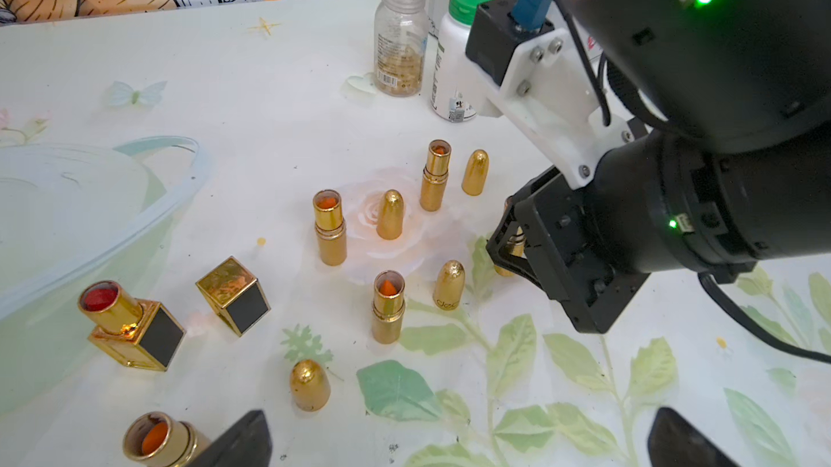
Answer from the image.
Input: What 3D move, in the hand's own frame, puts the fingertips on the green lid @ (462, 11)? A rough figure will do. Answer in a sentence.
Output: 1 mm to the left, 83 mm up and 293 mm forward to get there.
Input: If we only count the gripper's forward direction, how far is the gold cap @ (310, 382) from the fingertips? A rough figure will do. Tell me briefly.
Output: Still 79 mm.
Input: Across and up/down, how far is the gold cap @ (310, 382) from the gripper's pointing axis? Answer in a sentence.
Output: To center the gold cap @ (310, 382) on the tool axis, the gripper moves 79 mm to the left and 74 mm down.
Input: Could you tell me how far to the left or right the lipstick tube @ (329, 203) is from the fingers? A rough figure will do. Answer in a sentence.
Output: My estimate is 84 mm to the left.
